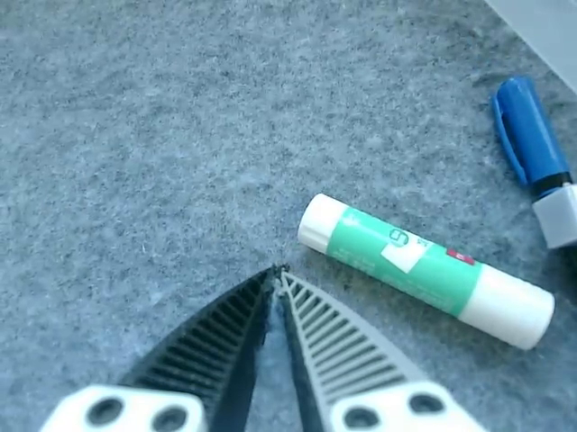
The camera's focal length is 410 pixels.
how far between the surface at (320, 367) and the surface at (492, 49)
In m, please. Approx. 0.141 metres
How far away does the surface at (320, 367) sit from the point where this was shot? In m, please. Approx. 0.091 metres
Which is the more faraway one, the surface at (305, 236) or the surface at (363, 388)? The surface at (305, 236)
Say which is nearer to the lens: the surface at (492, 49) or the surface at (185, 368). The surface at (185, 368)
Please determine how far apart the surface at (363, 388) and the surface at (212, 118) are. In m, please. Approx. 0.131 metres
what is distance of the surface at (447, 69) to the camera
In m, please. Approx. 0.162 metres
